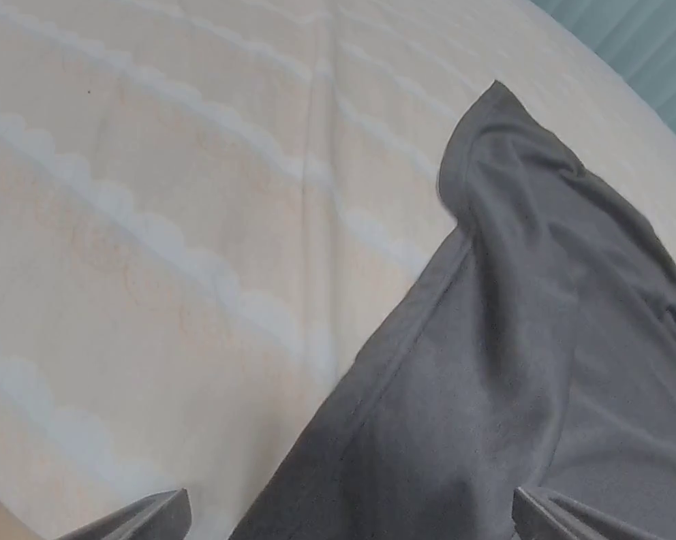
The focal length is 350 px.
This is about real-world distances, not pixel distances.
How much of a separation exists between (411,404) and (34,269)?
0.155 m

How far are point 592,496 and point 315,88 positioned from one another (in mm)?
280

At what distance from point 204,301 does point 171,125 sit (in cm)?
9.9

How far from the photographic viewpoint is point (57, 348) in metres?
0.103

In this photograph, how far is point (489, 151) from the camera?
238 mm

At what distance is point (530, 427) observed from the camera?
13.6cm

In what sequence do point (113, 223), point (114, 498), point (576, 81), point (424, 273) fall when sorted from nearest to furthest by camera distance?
point (114, 498), point (113, 223), point (424, 273), point (576, 81)

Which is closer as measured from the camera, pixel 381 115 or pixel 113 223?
pixel 113 223

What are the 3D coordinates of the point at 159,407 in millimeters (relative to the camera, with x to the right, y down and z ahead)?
(-60, 45, 105)

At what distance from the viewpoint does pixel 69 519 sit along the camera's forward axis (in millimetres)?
82

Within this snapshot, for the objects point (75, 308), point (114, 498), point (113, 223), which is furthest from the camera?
point (113, 223)

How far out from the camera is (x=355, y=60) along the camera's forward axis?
253 mm

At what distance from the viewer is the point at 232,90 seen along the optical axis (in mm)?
193

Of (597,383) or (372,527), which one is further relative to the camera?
(597,383)

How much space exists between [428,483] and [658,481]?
189 mm

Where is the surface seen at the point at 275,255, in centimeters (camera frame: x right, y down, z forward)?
(-2.6, -0.7, 14.8)

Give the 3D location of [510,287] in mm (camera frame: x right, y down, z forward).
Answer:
(89, 7, 172)

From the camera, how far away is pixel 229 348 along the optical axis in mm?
123

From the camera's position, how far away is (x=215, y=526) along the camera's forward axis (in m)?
0.092

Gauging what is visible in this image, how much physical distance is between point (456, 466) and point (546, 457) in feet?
0.163

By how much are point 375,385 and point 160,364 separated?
0.078 metres

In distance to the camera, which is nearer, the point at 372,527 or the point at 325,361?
the point at 372,527

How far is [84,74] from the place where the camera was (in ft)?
0.546
